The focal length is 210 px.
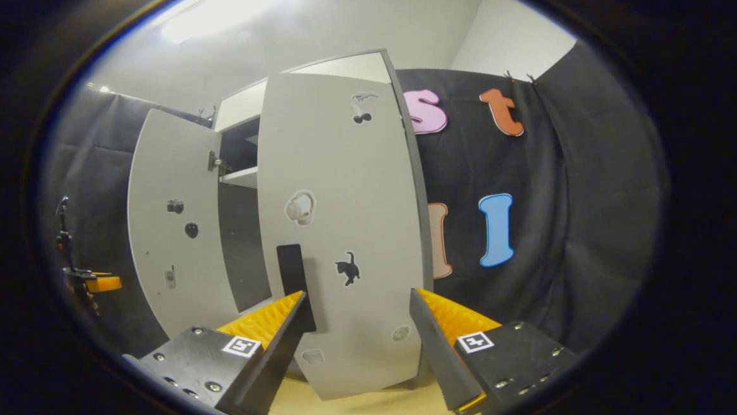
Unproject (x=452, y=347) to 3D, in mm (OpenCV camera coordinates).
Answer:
(40, 72, 68)

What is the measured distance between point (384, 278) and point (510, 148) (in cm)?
78.3

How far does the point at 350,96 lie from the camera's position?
0.998ft

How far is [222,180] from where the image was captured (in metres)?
0.438

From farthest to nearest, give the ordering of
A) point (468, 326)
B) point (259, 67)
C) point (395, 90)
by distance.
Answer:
point (259, 67)
point (395, 90)
point (468, 326)

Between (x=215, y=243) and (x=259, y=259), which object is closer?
(x=215, y=243)

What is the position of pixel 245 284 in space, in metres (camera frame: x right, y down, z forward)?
(-0.353, 0.255, 0.477)

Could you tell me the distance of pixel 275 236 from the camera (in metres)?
0.239

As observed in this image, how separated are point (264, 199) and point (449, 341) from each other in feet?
0.824

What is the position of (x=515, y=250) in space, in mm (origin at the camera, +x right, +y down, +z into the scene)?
(596, 193, 652)

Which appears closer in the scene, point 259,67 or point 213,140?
point 213,140

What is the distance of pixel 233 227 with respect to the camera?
0.473 metres

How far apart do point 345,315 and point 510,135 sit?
0.920 m

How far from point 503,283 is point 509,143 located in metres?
0.648

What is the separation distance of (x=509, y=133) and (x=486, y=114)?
0.132 m

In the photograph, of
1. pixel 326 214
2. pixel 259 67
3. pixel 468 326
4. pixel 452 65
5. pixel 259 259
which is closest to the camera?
pixel 468 326

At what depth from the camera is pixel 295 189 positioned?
0.839ft

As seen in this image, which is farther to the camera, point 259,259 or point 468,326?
point 259,259

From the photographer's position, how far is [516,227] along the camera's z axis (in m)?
0.655

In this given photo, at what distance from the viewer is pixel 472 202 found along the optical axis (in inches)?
27.00

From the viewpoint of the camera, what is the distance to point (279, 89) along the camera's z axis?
0.813ft

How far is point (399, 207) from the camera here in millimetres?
322

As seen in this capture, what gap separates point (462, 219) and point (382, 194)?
0.502 meters
